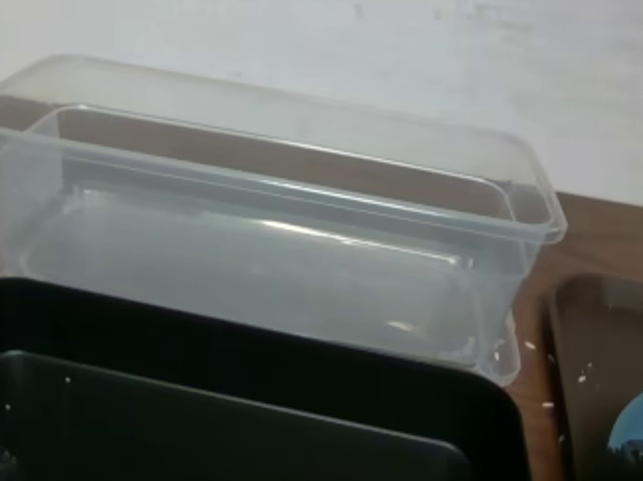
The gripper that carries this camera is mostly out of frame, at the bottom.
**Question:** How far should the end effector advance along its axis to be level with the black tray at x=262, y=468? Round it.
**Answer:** 6 in

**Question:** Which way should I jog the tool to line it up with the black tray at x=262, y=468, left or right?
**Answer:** left

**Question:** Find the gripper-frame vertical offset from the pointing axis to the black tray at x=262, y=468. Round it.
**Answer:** 6 in down

